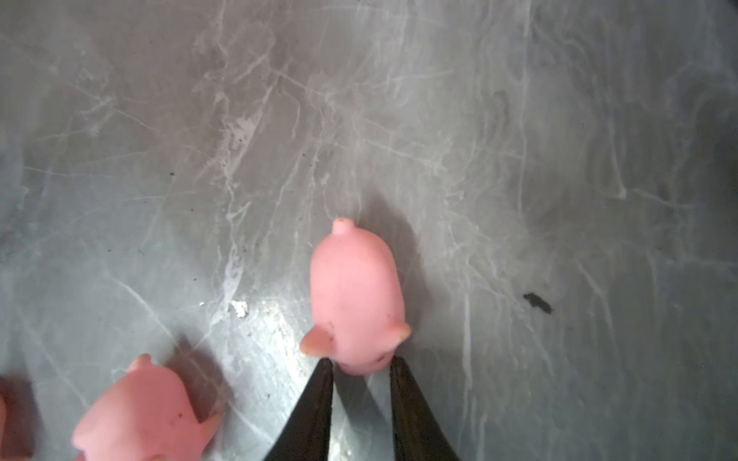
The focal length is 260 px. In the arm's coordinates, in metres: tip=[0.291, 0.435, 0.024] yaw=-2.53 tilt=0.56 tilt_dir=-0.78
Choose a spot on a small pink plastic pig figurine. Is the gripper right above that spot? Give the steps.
Small pink plastic pig figurine: pixel (359, 330)
Where the gripper would land: (357, 370)
Gap right in the picture: about 0.002 m
Gap up in the picture: about 0.018 m
Picture right, in the arm's axes = (cos(yaw), sin(yaw)) = (cos(-2.53), sin(-2.53)) = (-0.819, -0.574)
Picture up, in the arm's axes = (-sin(yaw), cos(yaw)) = (0.574, -0.819)
Move = gap right * picture right + gap up * picture up = 0.002 * (-0.819, -0.574) + 0.018 * (0.574, -0.819) = (0.009, -0.016) m
New position = tip + move = (0.291, 0.435) + (0.009, -0.016) = (0.300, 0.419) m
Distance to move = sqrt(0.009^2 + (-0.016)^2) = 0.018 m
Lined up (within 0.02 m)? 0.018 < 0.02, so yes
